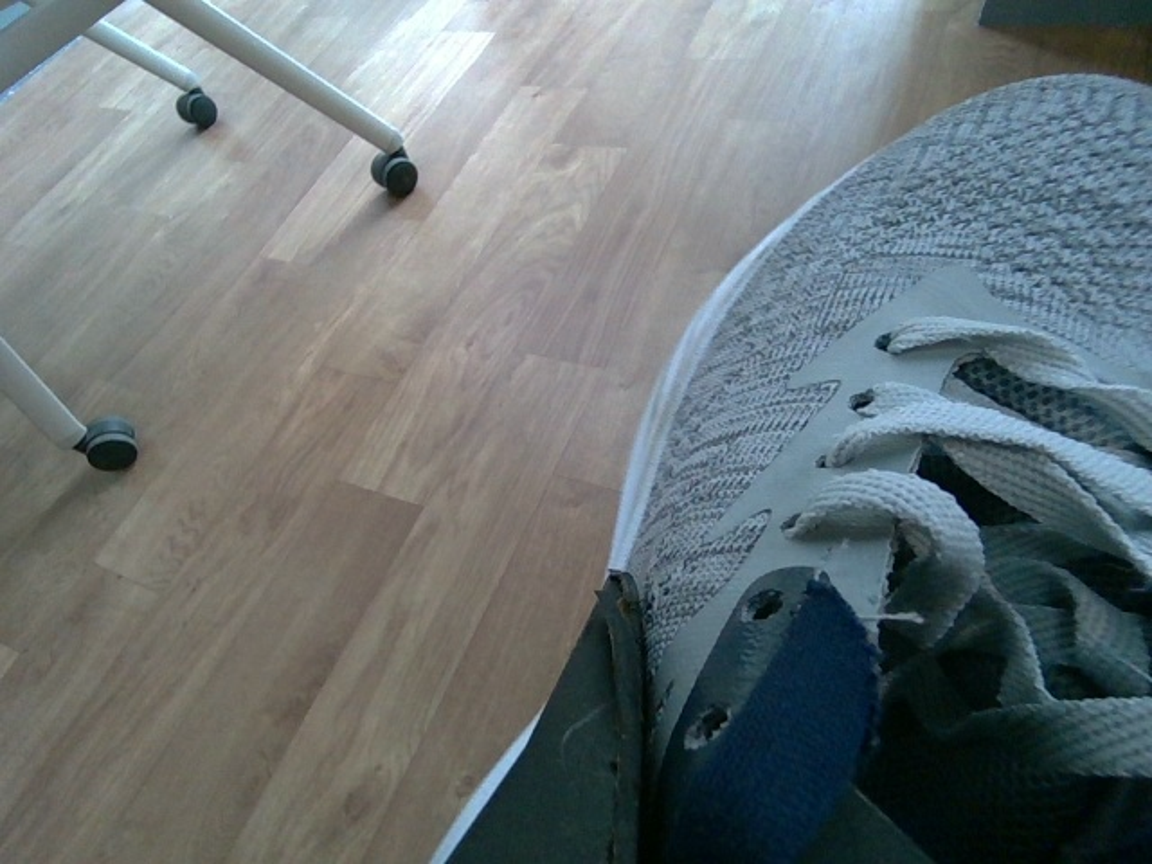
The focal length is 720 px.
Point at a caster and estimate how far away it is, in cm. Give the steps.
Position in the image: (110, 449)
Edge pixels: (78, 444), (135, 444)
Apparent span = 135 - 78 = 57 px
True span: about 5.9 cm
Depth = focal length * true span / apparent span = 720 * 5.9 / 57 = 74.5 cm
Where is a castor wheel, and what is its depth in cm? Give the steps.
Position in the image: (393, 171)
Edge pixels: (378, 154), (412, 188)
Apparent span = sqrt((412 - 378)^2 + (188 - 154)^2) = 48 px
True span: about 5.9 cm
Depth = focal length * true span / apparent span = 720 * 5.9 / 48 = 88.5 cm
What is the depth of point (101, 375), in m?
0.900
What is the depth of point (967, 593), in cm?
7.9
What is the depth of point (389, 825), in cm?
54.3
